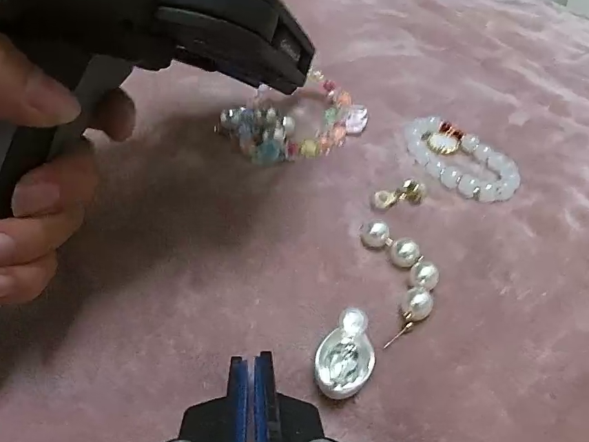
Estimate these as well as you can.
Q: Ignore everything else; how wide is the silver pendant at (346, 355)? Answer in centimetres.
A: 1.9
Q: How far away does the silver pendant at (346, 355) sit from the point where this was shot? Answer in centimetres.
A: 12.6
